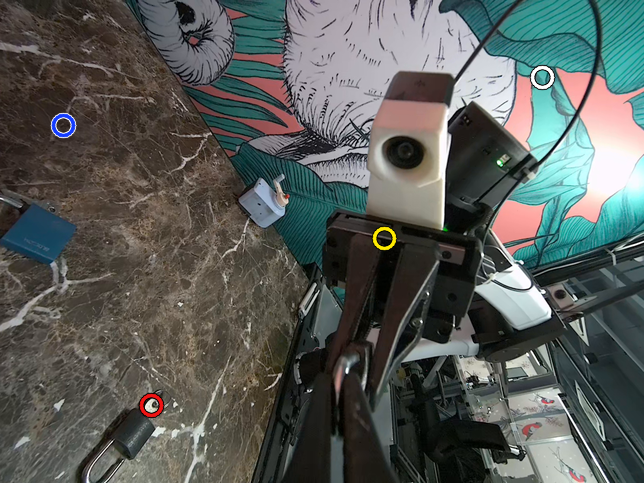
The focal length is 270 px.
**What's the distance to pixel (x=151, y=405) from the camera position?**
The depth is 31.4 centimetres.

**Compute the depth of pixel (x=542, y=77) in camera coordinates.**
Its depth is about 50.4 centimetres.

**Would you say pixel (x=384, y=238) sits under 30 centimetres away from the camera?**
Yes

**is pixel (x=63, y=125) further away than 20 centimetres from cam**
Yes

